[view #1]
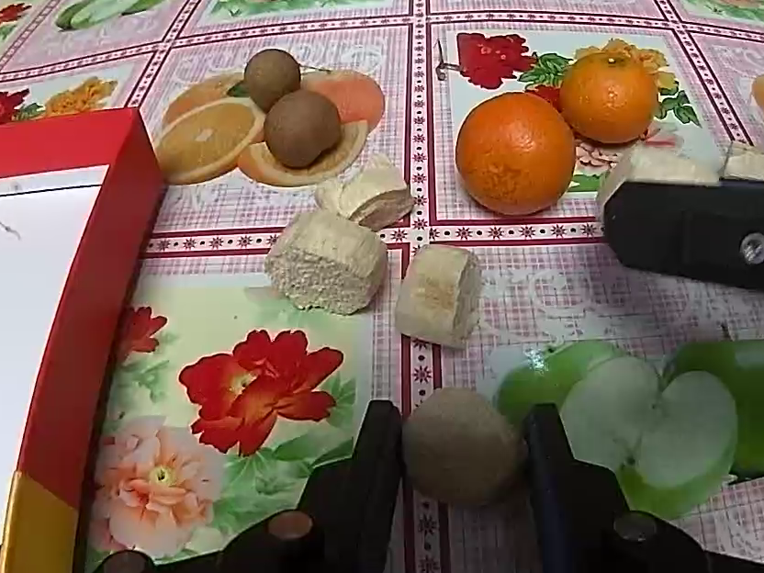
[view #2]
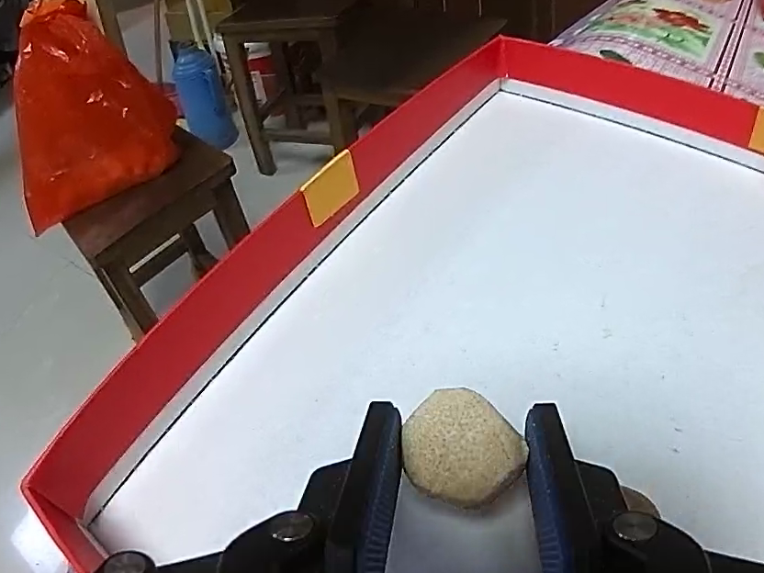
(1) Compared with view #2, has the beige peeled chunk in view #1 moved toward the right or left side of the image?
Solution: left
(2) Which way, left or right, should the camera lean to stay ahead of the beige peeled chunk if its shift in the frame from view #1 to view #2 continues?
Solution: right
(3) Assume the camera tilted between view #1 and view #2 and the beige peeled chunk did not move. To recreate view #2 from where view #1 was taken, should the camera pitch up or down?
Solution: up
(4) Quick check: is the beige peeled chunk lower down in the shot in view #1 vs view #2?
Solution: no
